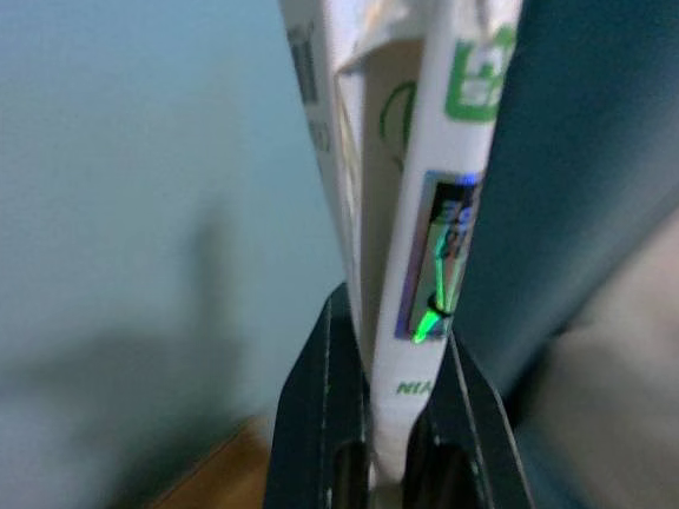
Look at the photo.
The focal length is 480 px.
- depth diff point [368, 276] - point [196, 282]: -17.5 cm
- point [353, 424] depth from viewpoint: 6.5 cm
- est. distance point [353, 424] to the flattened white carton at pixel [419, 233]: 2.8 cm
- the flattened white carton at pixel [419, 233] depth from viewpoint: 5.8 cm
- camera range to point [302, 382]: 7.2 cm
